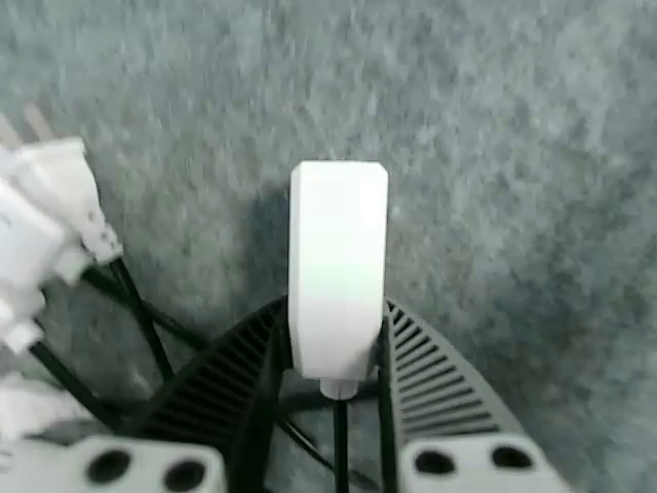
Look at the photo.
Prompt: Okay, the white rectangular connector at (338, 262) versus the loose plug at (51, 211): which one's closer to the camera? Use a full sentence.
Response: Between the white rectangular connector at (338, 262) and the loose plug at (51, 211), the one closer to the camera is the white rectangular connector.

Prompt: i need the depth for point (605, 420)
Report lengths in millimetres. Use a full sentence.
Response: In this image, the depth of point (605, 420) is roughly 149mm.

Prompt: Is point (653, 187) or is point (455, 414) the farther one from the camera? Use a full sentence.
Response: Comparing how far point (653, 187) and point (455, 414) are from the camera, the farther is point (653, 187).

Prompt: Is point (358, 290) more remote from the camera than point (448, 137)? Reply YES or NO.
Response: NO.

Prompt: In this picture, how far from the camera is point (372, 127)? Report lengths in millimetres. Use a full sentence.
Response: From where the picture was taken, point (372, 127) is about 132mm away.

